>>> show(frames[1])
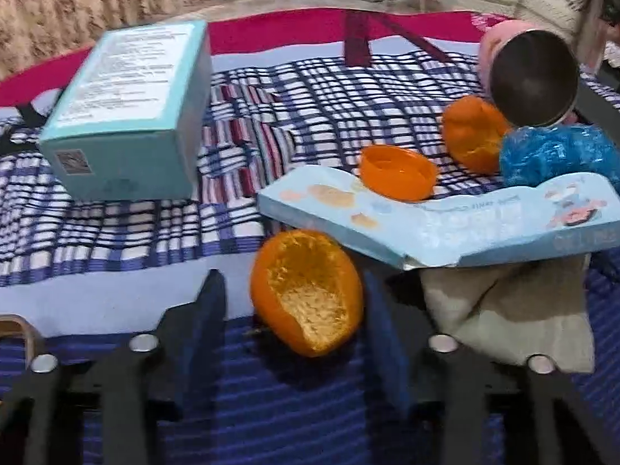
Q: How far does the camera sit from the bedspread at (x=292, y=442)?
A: About 8.9 centimetres
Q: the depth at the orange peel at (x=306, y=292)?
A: About 10.8 centimetres
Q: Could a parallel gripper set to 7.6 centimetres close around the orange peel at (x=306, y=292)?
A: Yes
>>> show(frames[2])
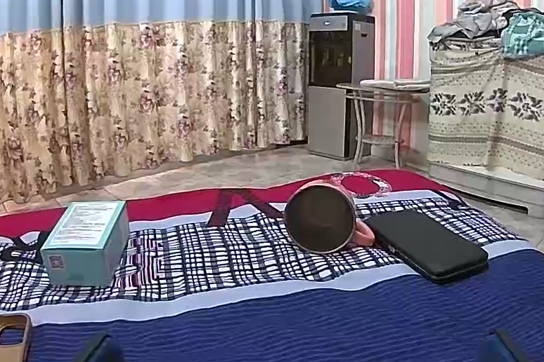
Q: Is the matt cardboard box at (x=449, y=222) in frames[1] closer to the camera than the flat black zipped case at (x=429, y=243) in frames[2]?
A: Yes
